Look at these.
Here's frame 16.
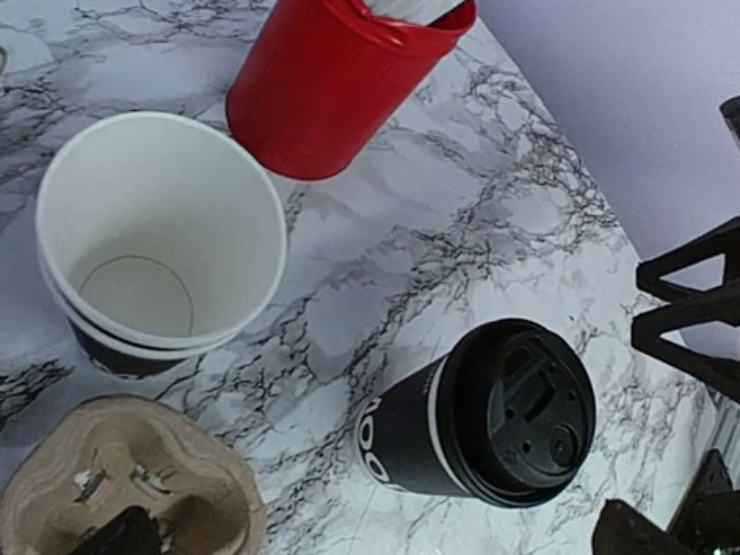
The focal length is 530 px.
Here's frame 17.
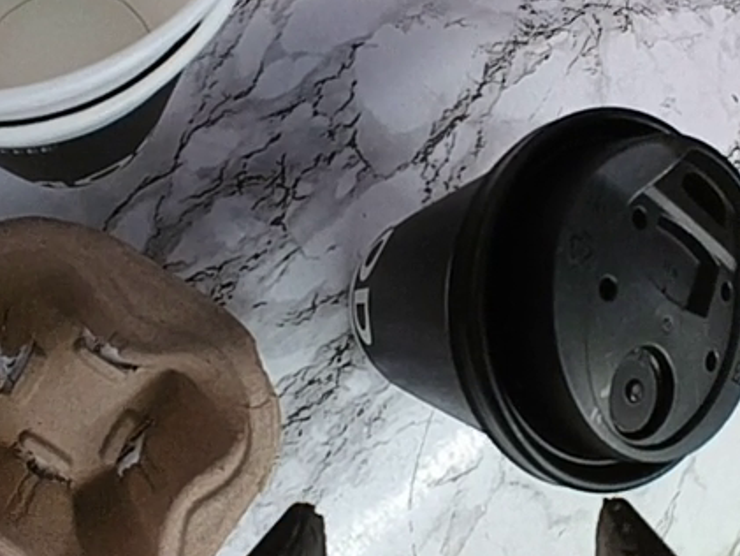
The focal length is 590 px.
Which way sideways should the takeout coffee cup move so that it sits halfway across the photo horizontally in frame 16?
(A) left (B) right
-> B
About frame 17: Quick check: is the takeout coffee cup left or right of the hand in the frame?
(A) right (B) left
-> A
